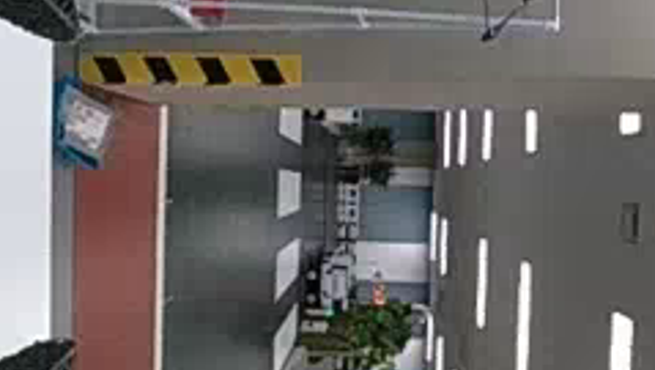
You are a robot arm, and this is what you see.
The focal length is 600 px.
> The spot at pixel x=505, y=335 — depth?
689.3 centimetres
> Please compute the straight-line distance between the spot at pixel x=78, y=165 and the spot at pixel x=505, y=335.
586.5 centimetres
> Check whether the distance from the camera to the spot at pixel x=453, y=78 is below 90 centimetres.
No
